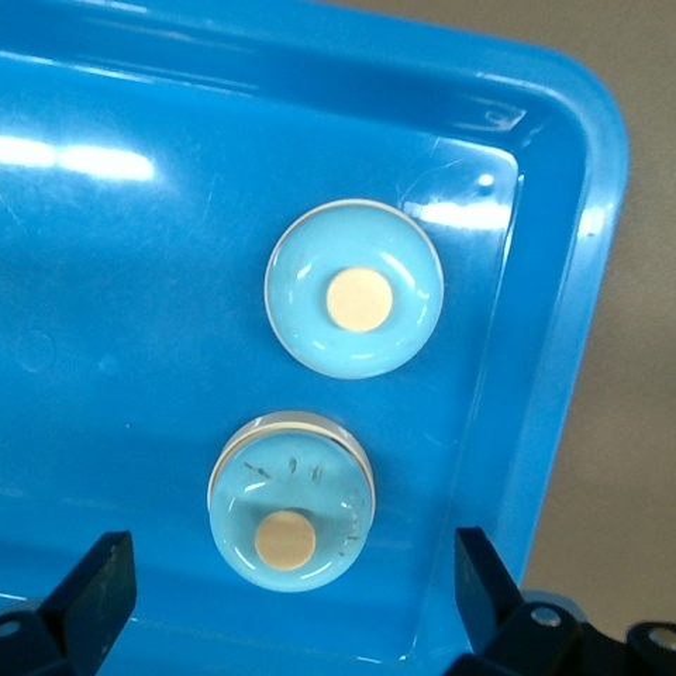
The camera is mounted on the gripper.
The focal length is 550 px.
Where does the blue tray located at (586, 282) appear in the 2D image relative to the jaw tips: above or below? Above
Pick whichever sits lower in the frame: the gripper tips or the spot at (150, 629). The spot at (150, 629)
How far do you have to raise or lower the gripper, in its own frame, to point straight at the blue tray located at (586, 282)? 7.7 centimeters up
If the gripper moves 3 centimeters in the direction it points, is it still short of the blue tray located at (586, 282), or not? No
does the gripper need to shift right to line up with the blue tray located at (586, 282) Yes
